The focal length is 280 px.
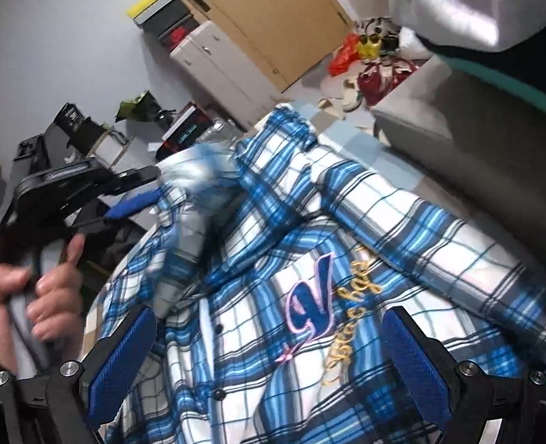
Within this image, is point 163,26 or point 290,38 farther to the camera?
point 290,38

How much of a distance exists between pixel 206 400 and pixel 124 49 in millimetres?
1954

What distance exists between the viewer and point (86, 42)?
126.6 centimetres

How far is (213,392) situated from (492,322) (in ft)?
0.700

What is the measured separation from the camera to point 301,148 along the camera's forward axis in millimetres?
315

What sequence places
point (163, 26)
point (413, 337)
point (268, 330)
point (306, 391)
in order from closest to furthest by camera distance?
point (413, 337), point (306, 391), point (268, 330), point (163, 26)

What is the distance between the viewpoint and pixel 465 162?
0.156 m

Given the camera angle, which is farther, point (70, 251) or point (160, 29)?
point (160, 29)

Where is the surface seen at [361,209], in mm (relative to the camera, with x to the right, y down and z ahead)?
(71, -10, 220)

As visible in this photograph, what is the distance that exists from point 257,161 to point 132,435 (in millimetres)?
381

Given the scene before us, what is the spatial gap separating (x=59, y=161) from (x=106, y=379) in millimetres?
2054

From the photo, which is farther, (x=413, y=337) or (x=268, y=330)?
(x=268, y=330)

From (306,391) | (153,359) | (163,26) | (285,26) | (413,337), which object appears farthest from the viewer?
(285,26)

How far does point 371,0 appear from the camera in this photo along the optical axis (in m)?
1.368

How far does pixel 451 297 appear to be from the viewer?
143 millimetres

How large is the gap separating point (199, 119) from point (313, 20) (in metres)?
1.277

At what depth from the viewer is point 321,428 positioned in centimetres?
13.0

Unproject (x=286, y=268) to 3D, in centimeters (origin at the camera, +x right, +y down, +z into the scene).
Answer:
(1.2, 4.2, 25.8)

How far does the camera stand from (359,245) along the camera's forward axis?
0.221 meters

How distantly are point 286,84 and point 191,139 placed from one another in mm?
1015

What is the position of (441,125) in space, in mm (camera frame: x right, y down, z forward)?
(124, -72, 174)

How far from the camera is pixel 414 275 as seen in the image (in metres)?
0.170

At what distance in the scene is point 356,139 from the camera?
1.046ft
